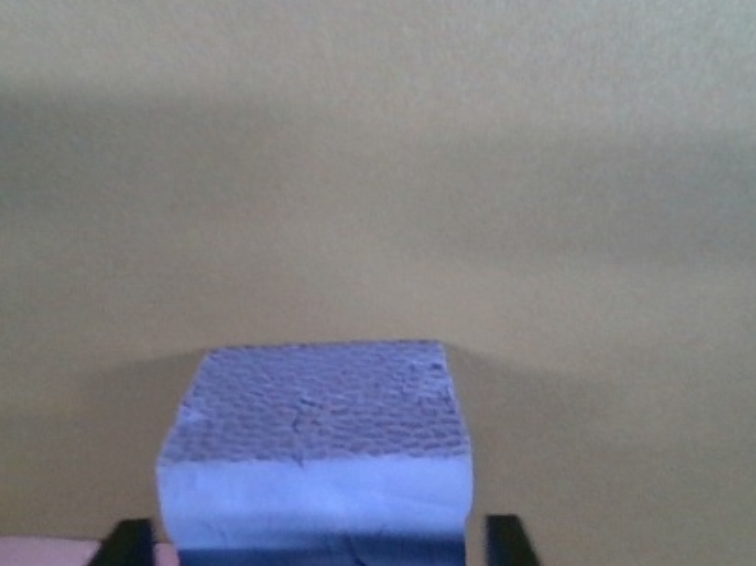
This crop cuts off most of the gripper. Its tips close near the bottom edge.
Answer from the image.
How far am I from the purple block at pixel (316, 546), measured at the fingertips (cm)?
approx. 3.2 centimetres

